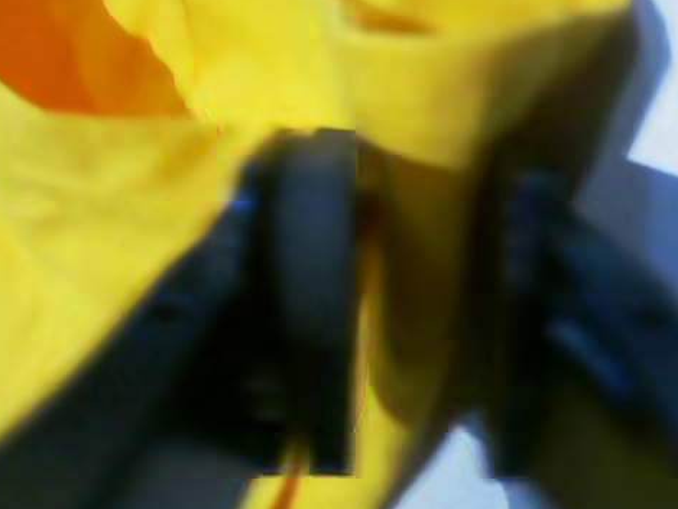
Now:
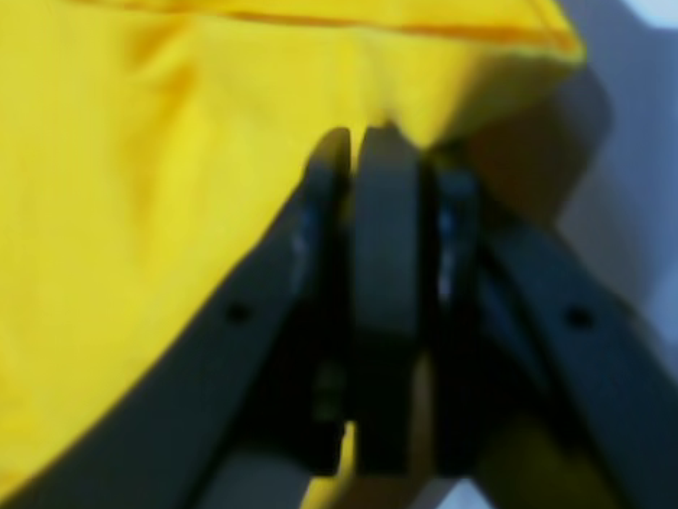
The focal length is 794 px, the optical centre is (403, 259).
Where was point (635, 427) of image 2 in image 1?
on the gripper
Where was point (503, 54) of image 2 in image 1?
moved
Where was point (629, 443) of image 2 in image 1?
on the gripper
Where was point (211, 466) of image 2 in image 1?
on the gripper
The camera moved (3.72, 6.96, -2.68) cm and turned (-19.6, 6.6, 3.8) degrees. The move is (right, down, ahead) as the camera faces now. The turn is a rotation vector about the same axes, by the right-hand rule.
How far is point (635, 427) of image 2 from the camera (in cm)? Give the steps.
Match in image 1: it moves with the camera, so can't triangulate
Depth by eye: about 6.7 cm
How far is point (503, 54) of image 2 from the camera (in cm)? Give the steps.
Match in image 1: it moved, so can't triangulate
Depth by eye: about 11.6 cm
